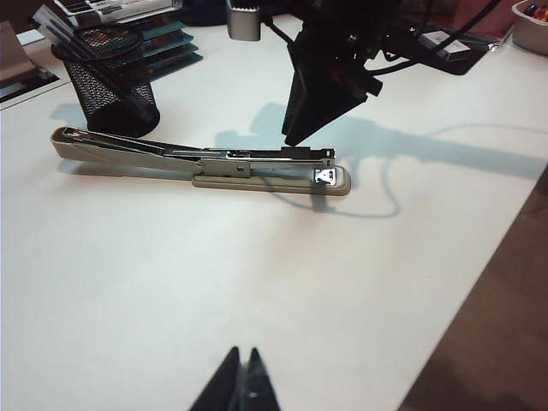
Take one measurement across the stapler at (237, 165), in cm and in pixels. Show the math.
Physical span ≈ 29.0 cm
Edges: (56, 151), (347, 174)
Span in pixels = √((347 - 56)² + (174 - 151)²) = 292 px
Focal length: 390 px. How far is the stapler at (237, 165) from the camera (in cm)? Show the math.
Distance = focal length · physical span / span in pixels = 390 · 29.0 / 292 = 38.7 cm
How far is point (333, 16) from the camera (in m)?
0.29
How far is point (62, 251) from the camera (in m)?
0.34
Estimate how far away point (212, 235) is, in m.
0.35
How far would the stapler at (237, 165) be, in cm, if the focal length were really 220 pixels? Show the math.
Distance = focal length · physical span / span in pixels = 220 · 29.0 / 292 = 21.8 cm
